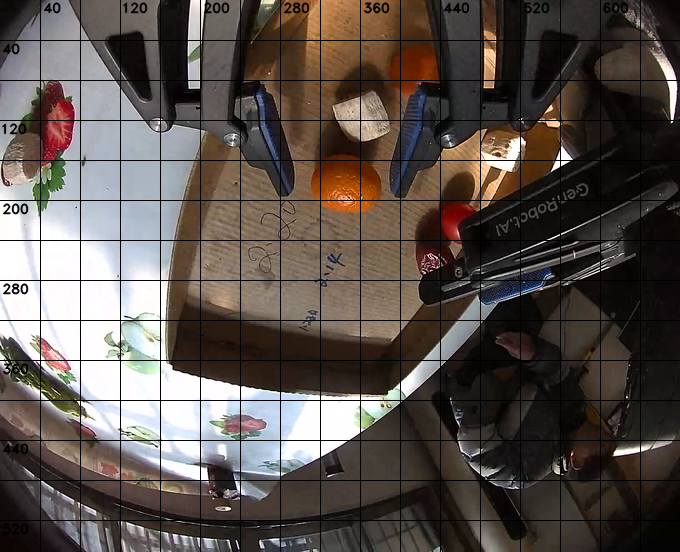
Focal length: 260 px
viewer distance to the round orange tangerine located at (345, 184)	5 in
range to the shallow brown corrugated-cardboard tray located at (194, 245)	5 in
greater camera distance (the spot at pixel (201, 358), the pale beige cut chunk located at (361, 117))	the spot at pixel (201, 358)
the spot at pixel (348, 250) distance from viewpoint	7 in
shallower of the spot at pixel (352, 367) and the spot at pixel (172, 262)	the spot at pixel (172, 262)
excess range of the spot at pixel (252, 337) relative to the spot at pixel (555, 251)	5 in
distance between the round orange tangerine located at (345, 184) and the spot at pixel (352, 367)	7 in
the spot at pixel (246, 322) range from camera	7 in
